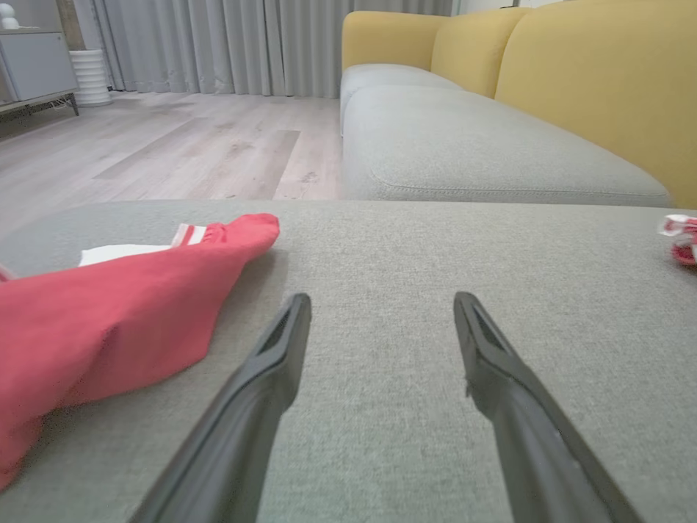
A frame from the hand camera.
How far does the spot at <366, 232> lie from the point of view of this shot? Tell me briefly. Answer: About 0.300 meters.
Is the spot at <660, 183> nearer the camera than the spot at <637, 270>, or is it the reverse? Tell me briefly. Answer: I'd say the spot at <637, 270>.
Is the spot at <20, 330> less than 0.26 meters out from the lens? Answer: Yes
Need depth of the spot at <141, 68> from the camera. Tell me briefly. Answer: Roughly 3.228 meters from the viewpoint.
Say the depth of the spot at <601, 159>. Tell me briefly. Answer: Its depth is about 0.641 meters.
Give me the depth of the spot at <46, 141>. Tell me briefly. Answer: Roughly 1.918 meters from the viewpoint.
